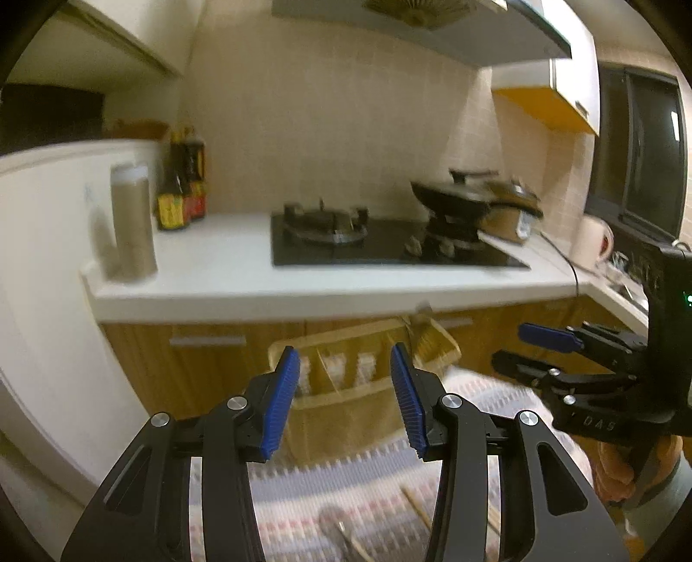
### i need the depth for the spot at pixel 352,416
approximately 0.218 m

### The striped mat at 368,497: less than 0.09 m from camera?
no

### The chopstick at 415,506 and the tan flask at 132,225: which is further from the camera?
the tan flask

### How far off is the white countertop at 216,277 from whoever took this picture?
approximately 0.407 m

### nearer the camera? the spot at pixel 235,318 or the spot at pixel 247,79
the spot at pixel 235,318

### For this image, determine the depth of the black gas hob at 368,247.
approximately 0.610 m

